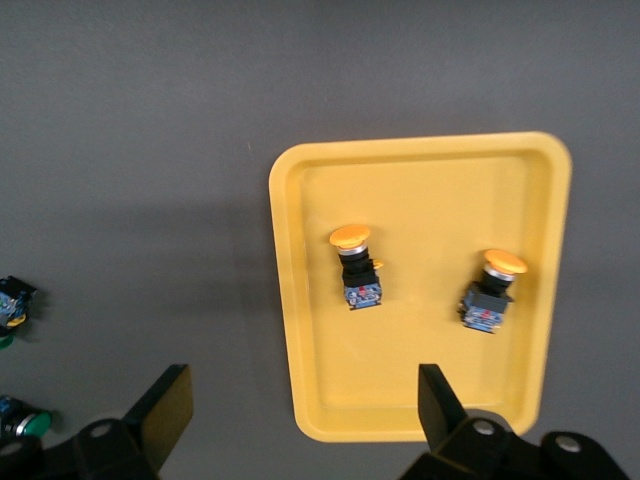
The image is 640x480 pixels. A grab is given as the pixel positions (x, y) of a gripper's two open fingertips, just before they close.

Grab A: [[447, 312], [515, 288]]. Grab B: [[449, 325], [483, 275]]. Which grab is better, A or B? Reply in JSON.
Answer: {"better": "A", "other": "finger_hits_object"}

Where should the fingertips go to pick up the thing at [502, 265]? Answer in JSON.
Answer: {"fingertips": [[460, 279], [516, 293]]}

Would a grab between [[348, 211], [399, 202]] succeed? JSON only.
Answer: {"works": false, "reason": "misses"}

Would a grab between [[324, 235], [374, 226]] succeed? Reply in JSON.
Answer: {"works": true}

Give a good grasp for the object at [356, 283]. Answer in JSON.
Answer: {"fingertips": [[331, 268], [390, 255]]}

